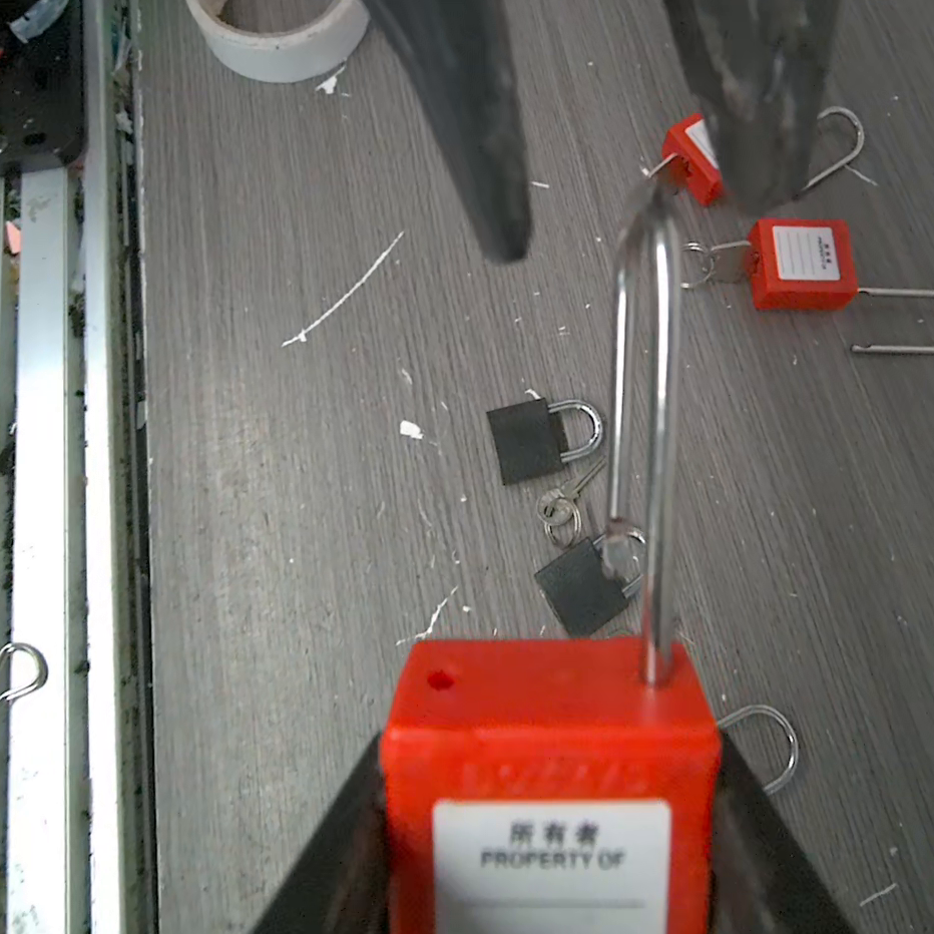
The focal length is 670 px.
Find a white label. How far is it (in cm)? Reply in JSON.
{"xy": [548, 875], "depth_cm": 7.7}
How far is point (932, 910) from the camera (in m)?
0.261
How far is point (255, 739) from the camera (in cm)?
27.0
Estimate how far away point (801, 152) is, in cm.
9.8
